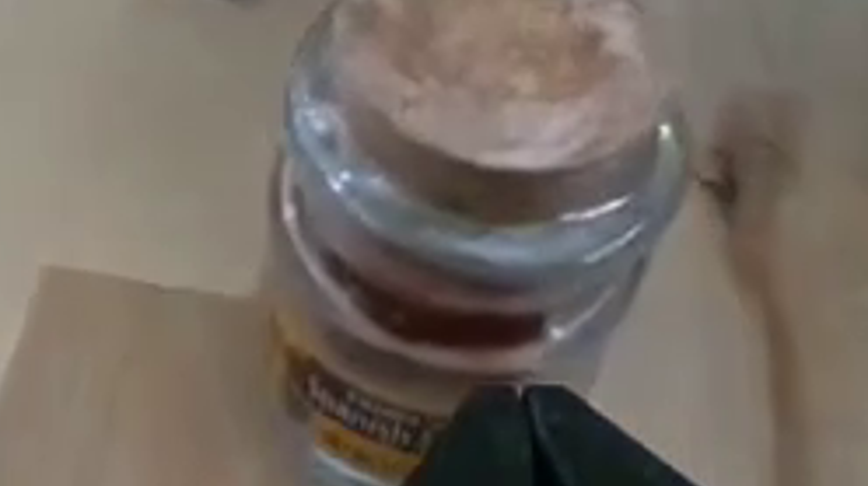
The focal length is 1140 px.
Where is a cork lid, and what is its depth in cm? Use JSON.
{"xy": [495, 82], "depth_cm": 10.5}
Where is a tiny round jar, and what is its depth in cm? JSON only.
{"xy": [477, 180], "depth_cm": 10.0}
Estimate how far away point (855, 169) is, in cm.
18.2
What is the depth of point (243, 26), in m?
0.18
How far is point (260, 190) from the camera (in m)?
0.16
